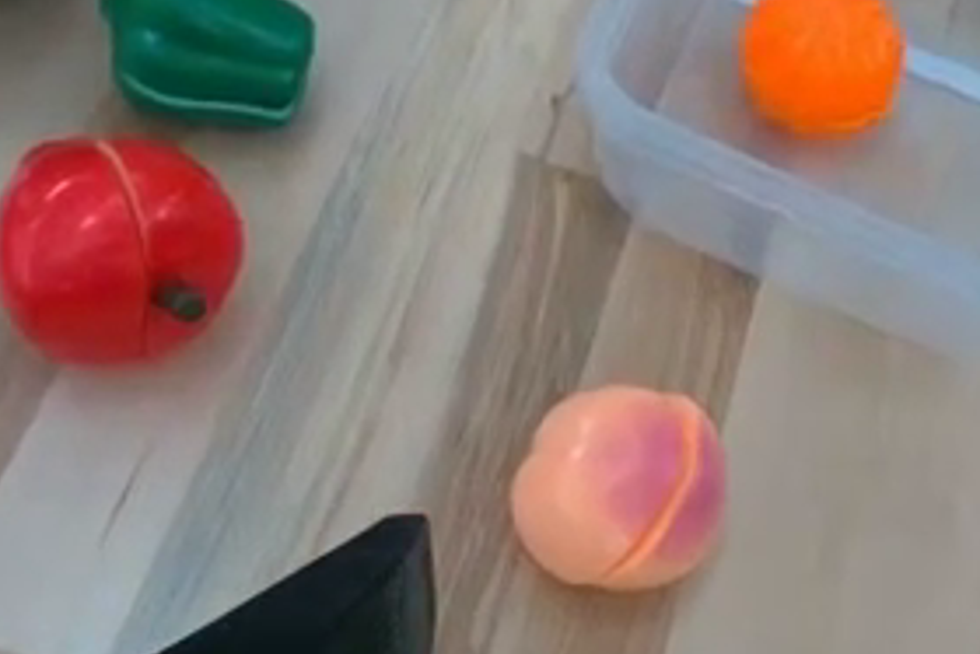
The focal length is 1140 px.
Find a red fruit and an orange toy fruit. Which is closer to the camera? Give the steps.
Red fruit: pixel (120, 222), depth ~ 26.5 cm
Orange toy fruit: pixel (820, 40), depth ~ 34.8 cm
Depths: 26.5 < 34.8
Closer to the camera: red fruit
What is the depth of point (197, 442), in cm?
29.7
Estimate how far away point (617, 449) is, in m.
0.278
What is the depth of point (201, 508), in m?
0.290
